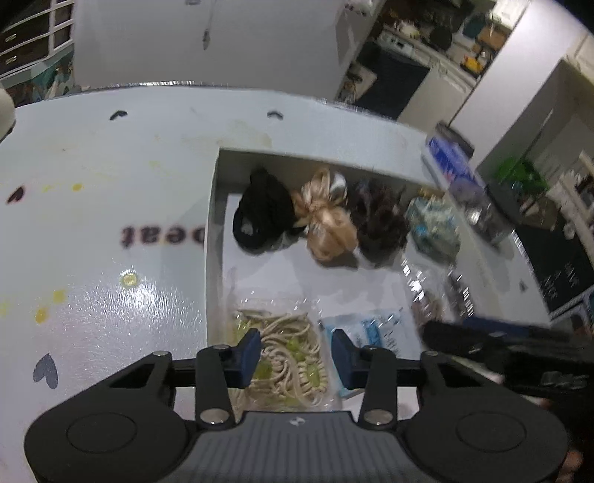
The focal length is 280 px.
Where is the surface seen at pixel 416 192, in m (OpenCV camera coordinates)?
(0.164, -0.108, 0.341)

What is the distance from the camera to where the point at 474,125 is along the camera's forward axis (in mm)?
1370

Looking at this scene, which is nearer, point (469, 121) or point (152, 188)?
point (152, 188)

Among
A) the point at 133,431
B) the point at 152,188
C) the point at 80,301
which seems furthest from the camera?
the point at 152,188

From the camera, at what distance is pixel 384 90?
1068 mm

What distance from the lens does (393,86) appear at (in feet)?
3.433

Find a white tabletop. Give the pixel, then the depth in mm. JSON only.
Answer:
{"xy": [111, 186], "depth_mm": 248}

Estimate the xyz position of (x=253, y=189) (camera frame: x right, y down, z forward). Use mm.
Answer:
(-40, -76, 249)

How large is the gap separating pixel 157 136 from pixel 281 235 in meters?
0.228

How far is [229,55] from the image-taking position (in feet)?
2.599

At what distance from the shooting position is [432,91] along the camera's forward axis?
167.0 centimetres

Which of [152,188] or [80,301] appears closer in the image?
[80,301]

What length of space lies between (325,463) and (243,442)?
0.72 inches

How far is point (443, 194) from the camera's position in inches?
13.83

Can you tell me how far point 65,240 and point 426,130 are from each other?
91.95 inches

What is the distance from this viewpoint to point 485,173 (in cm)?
144.6

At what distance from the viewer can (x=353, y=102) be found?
43.63 inches

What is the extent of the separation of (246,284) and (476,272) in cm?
28.5
